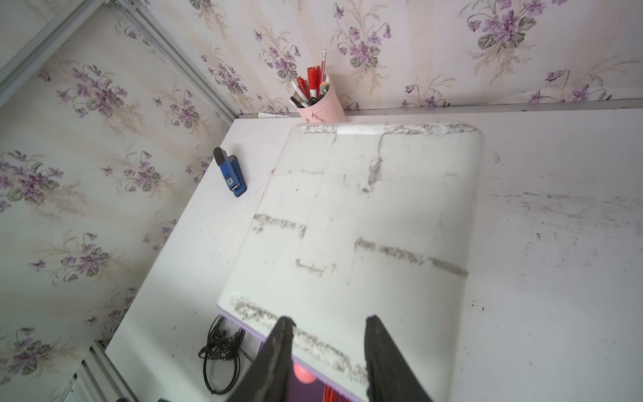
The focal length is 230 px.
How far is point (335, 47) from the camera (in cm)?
47.4
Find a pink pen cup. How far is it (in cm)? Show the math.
Pixel: (325, 112)
Edge pixels: (302, 117), (340, 103)
Size in the image = √((340 − 302)² + (117 − 103)²) = 40 px
Actual size ≈ 8.8 cm
Depth = focal length × actual size ÷ size in the image = 230 × 8.8 ÷ 40 = 50.6 cm
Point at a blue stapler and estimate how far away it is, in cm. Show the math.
Pixel: (228, 163)
Edge pixels: (220, 148), (242, 193)
Size in the image = √((242 − 220)² + (193 − 148)²) = 50 px
Actual size ≈ 14.3 cm
Depth = focal length × actual size ÷ size in the image = 230 × 14.3 ÷ 50 = 65.8 cm
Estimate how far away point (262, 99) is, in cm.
70.1
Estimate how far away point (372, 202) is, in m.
0.18
